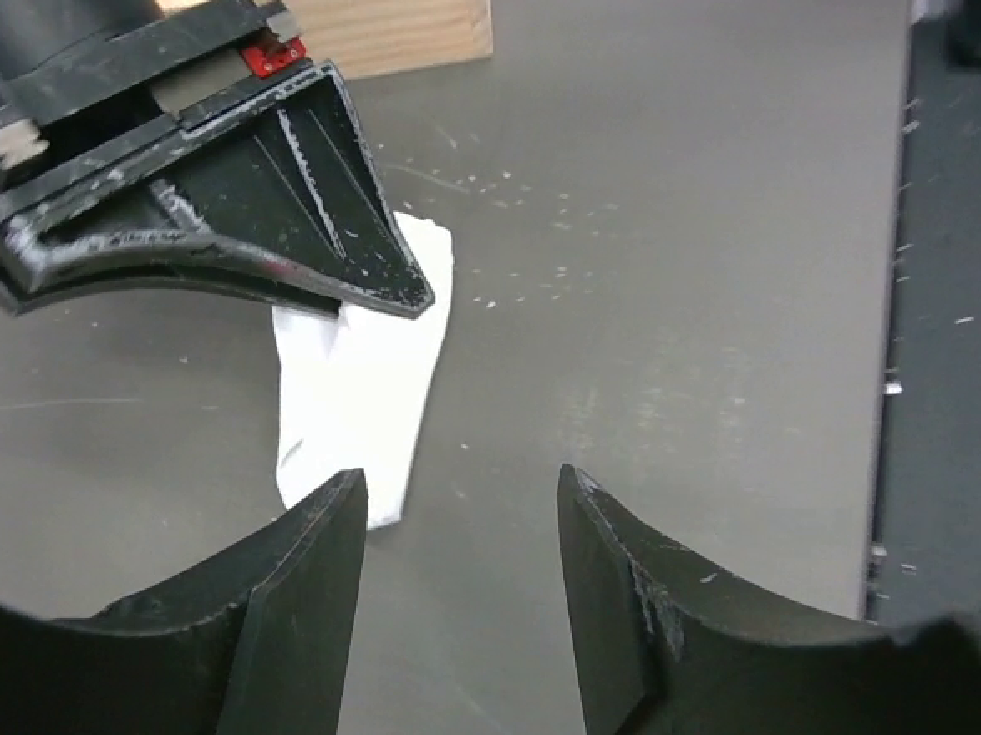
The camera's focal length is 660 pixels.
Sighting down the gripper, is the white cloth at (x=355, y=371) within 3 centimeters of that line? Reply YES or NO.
NO
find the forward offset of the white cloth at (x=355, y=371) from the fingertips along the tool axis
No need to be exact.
7 centimeters
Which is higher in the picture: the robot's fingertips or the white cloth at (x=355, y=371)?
the white cloth at (x=355, y=371)
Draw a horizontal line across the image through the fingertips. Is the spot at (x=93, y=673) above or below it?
below
